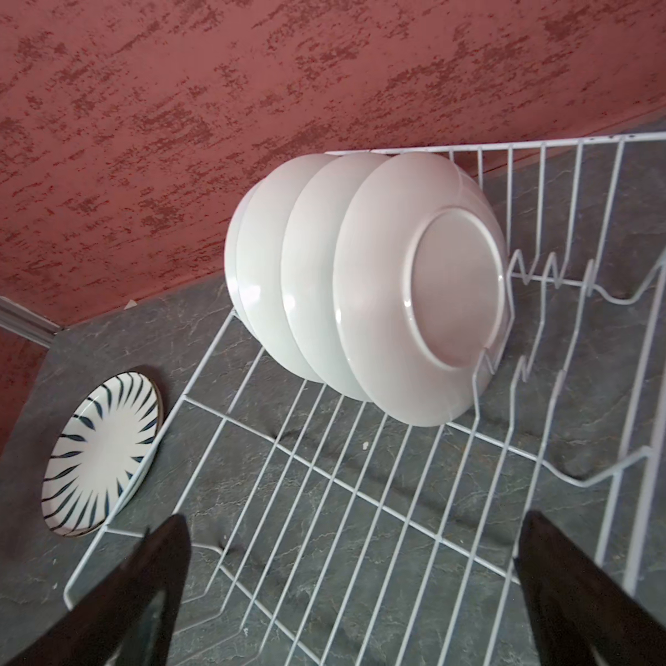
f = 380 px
left or right for the rack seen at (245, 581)

Left.

Tool tip moves 10 centimetres along its heading. Still short of the rack afterwards? Answer yes or no.

Yes.

Identify whether the end effector should move up or down in the wrist image to point at the rack.

Down.

